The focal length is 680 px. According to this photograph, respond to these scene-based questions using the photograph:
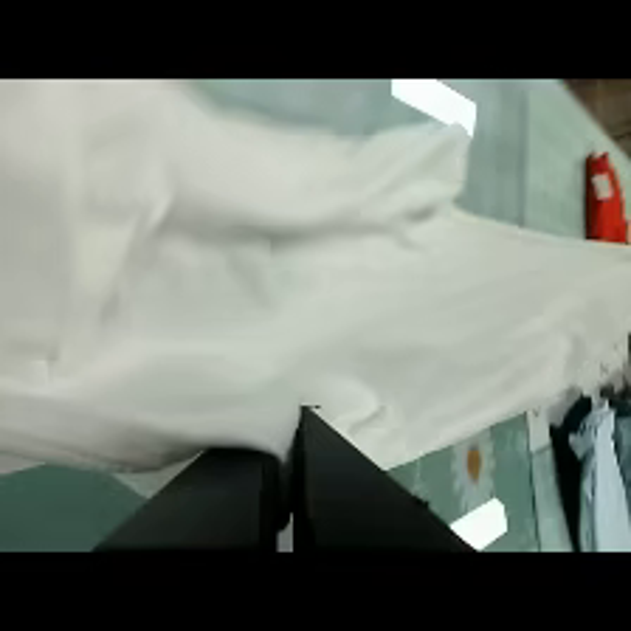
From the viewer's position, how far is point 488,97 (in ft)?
2.750

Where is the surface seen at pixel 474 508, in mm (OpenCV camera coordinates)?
(187, 189, 701)

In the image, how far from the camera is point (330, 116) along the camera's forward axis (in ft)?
1.862

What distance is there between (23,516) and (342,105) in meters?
0.416

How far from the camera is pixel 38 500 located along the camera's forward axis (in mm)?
343

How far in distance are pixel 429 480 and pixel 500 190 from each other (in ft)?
1.278

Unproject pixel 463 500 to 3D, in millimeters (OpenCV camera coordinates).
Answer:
(171, 176, 686)

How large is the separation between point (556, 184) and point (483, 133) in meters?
0.246

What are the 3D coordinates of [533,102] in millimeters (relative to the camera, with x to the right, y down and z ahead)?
(339, -317, 958)

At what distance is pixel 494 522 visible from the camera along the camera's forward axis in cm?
73.0

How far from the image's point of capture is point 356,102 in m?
0.602

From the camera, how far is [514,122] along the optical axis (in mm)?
894

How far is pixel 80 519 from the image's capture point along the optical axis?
1.182ft

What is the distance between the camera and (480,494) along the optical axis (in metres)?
0.714

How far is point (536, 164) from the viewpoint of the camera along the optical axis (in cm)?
94.3

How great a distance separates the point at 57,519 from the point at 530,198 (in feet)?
2.510
